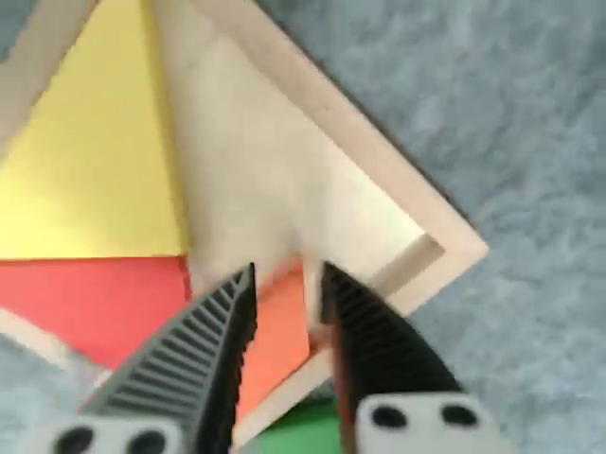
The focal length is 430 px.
What is the distance between the camera and the square wooden tray near (x=379, y=161) in centimetres?
Around 11.7 centimeters.

farther from camera: the spot at pixel (x=409, y=17) or the spot at pixel (x=122, y=348)?
The spot at pixel (x=122, y=348).

What's the distance from my viewpoint to the spot at pixel (x=586, y=96) in centimetres?
Around 11.0 centimeters.

Need to know how much deeper the spot at pixel (x=416, y=265) is than the spot at pixel (x=416, y=102). [centimetres]
Around 2.4 centimeters.

How far do you reckon the square wooden tray near (x=379, y=161) is from the spot at pixel (x=593, y=137) in centimetres?
Around 5.7 centimeters.

